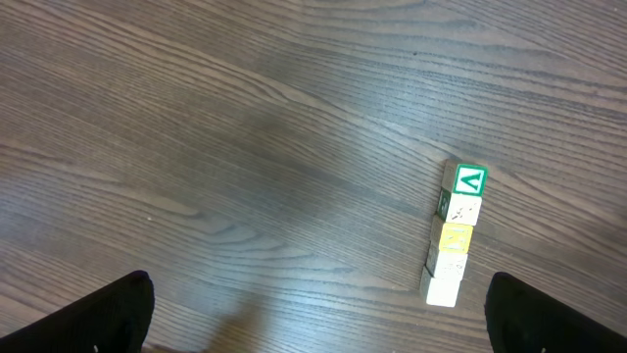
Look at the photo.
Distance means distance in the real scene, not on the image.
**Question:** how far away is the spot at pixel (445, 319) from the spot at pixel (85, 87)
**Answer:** approx. 47.2 cm

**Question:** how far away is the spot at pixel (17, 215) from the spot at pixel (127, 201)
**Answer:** approx. 13.4 cm

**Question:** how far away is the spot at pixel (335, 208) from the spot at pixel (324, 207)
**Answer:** approx. 1.2 cm

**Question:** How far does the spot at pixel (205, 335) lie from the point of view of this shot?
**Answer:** approx. 38.3 cm

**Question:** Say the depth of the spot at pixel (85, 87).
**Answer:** approx. 33.3 cm

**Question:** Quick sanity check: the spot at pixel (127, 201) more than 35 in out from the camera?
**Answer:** no

